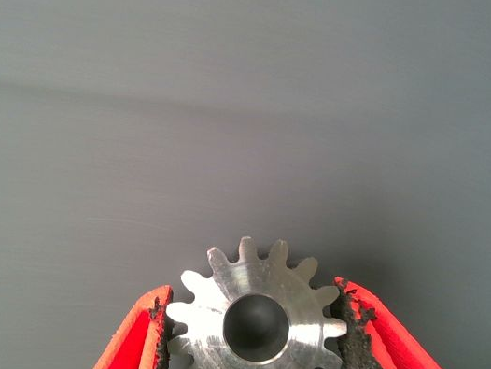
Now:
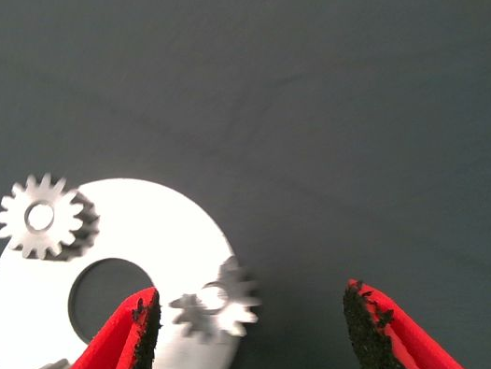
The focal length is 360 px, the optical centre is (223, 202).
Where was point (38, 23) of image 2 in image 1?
out of view
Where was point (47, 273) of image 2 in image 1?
out of view
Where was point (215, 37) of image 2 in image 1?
out of view
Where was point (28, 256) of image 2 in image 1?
out of view
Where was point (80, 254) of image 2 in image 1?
out of view
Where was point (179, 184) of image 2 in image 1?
out of view
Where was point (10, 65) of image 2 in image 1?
out of view
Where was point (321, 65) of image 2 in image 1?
out of view
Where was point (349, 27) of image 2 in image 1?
out of view
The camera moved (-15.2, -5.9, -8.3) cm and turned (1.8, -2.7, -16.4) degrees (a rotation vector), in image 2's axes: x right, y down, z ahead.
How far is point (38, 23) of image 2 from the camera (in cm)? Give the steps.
Match in image 1: out of view, so can't triangulate
Depth: about 23.1 cm
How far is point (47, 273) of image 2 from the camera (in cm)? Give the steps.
Match in image 1: out of view, so can't triangulate
Depth: about 19.2 cm
